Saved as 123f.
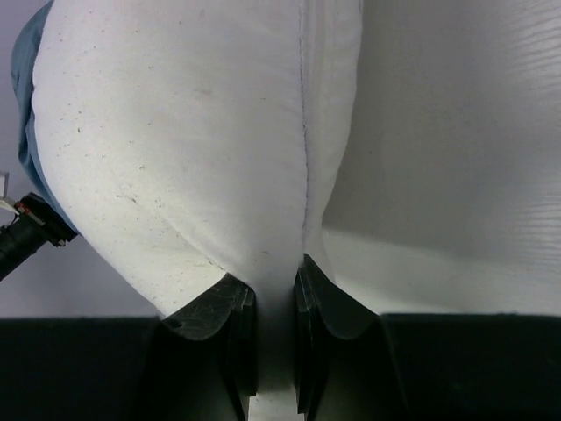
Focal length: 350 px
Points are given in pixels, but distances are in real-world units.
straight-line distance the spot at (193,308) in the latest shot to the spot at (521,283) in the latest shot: 8 in.
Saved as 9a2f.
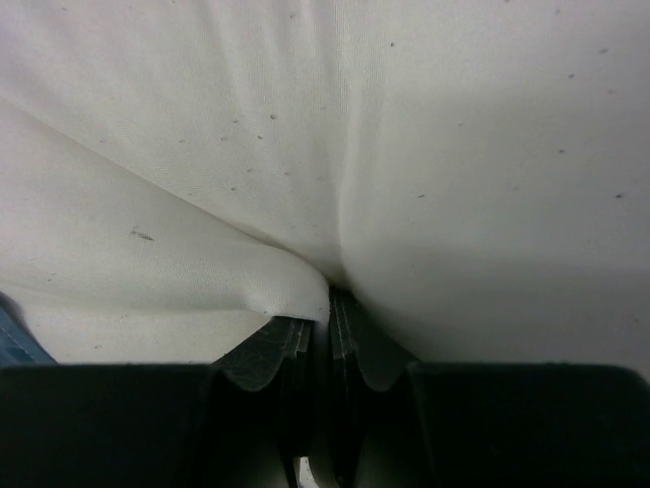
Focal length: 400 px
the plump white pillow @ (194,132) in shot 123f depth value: 5 in.
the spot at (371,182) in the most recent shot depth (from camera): 4 in.
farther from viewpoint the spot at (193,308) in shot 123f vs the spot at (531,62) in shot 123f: The spot at (531,62) in shot 123f.
